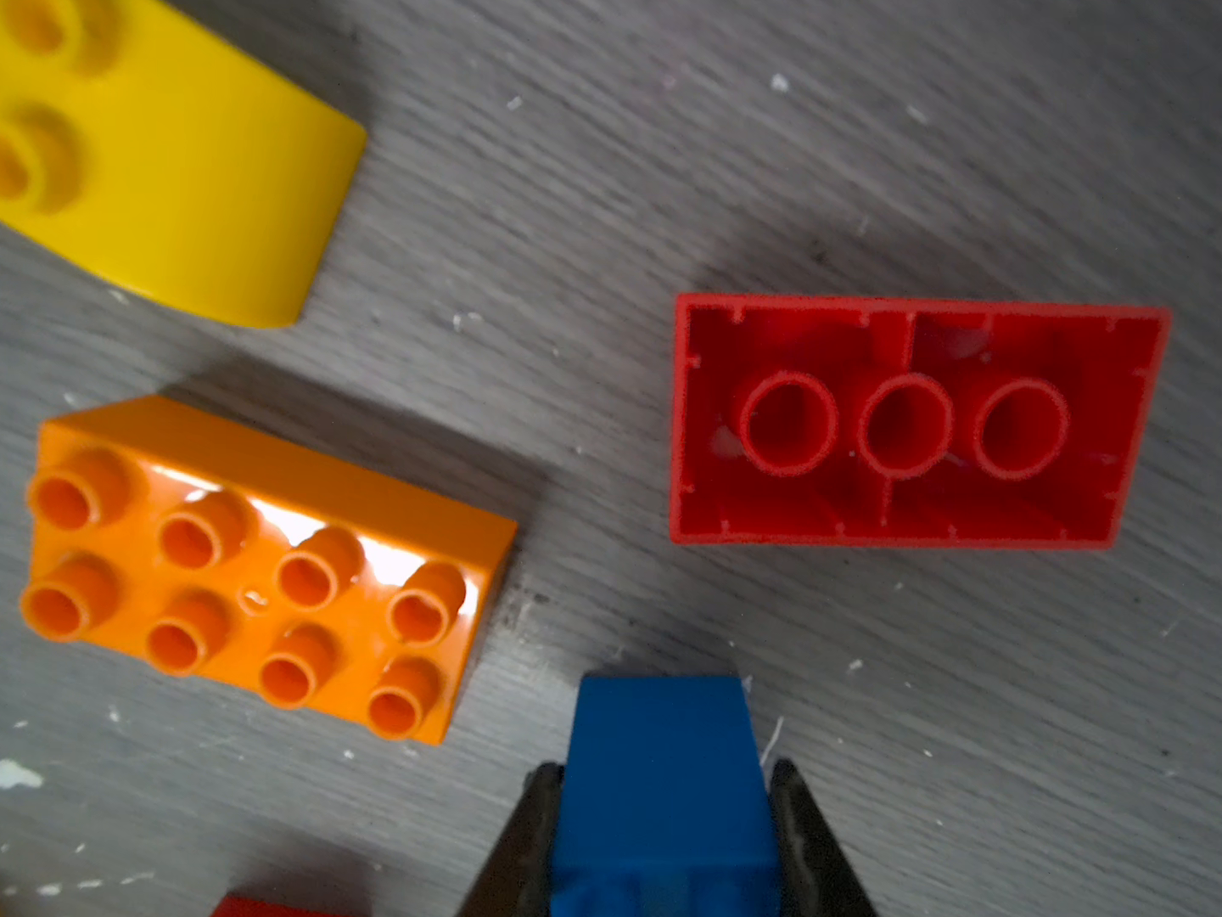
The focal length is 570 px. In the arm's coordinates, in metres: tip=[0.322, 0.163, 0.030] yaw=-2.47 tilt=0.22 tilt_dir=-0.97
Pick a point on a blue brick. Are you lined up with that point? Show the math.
Blue brick: pixel (661, 831)
Going straight down, the gripper lands at: (674, 790)
Error right in the image ≈ -0.001 m
Error up in the image ≈ 0.006 m (measured in the arm's xy plane; from this camera angle, the point appears below the landing spot)
Image right, in the arm's axes = (cos(yaw), sin(yaw)) = (cos(-2.47), sin(-2.47)) = (-0.783, -0.622)
Image up, in the arm's axes = (-sin(yaw), cos(yaw)) = (0.622, -0.783)
Move = error right × image right + error up × image up = -0.001 × (-0.783, -0.622) + 0.006 × (0.622, -0.783) = (0.005, -0.004) m
New position = tip + move = (0.322, 0.163) + (0.005, -0.004) = (0.327, 0.159) m
Length of the move = √(0.005² + (-0.004)²) = 0.006 m
Lined up (within 0.02 m)? 0.006 < 0.02, so yes
